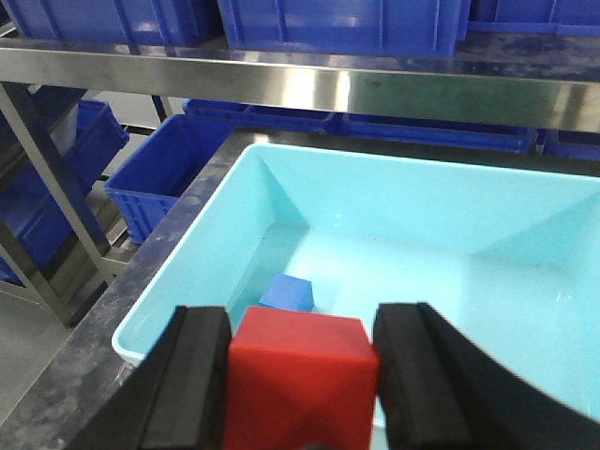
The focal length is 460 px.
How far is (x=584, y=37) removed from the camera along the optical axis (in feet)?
1.915

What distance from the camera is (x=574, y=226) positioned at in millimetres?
389

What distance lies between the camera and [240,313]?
41.9 centimetres

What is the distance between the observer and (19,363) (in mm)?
1347

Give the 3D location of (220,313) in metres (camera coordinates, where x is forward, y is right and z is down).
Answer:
(0.107, -0.019, 0.024)

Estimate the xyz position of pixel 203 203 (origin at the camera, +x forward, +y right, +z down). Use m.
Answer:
(0.547, -0.116, -0.005)

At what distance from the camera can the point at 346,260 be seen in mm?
455

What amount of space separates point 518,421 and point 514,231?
14.95 inches

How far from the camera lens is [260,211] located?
477 millimetres

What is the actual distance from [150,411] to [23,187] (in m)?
1.552

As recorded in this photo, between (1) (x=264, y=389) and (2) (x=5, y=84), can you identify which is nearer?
(1) (x=264, y=389)

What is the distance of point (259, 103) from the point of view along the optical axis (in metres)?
0.619

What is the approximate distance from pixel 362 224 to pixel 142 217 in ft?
2.264

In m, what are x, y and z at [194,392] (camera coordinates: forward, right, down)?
(0.077, -0.018, 0.031)

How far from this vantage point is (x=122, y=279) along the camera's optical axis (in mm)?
471

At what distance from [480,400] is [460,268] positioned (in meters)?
0.382

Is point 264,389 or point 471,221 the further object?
point 471,221

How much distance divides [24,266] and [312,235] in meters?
1.061

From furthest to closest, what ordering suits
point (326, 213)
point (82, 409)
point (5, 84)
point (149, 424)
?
1. point (5, 84)
2. point (326, 213)
3. point (82, 409)
4. point (149, 424)

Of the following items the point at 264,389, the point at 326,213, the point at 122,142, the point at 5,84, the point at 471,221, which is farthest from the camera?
the point at 122,142

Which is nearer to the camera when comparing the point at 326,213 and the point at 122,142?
the point at 326,213

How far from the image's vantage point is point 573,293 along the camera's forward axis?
399 millimetres

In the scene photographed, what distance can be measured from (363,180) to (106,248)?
0.805m
